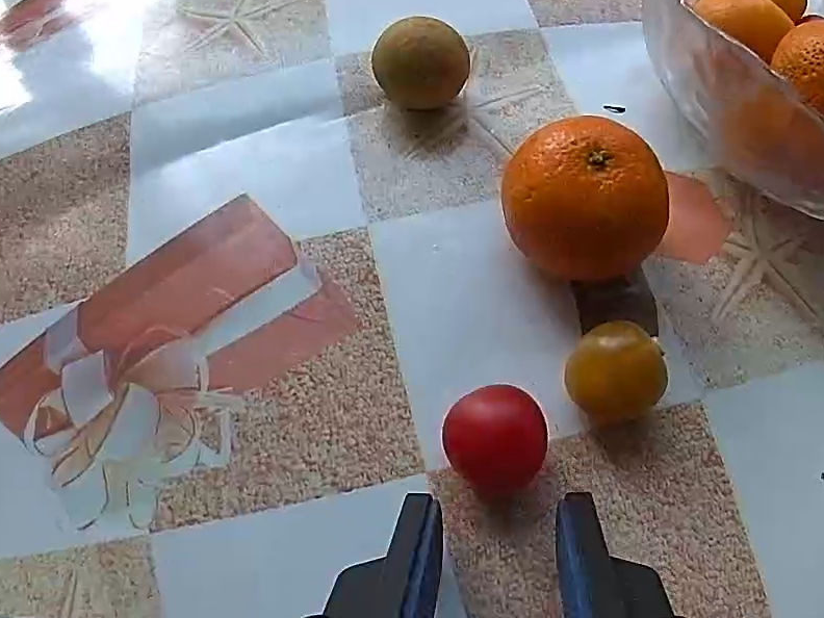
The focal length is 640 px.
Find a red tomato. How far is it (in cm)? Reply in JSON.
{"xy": [495, 439], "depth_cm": 12.4}
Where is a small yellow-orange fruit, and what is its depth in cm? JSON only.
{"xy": [617, 369], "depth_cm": 13.0}
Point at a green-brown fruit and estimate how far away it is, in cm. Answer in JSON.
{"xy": [421, 60], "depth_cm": 15.6}
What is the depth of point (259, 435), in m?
0.136
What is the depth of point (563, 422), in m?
0.143
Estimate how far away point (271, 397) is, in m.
0.140
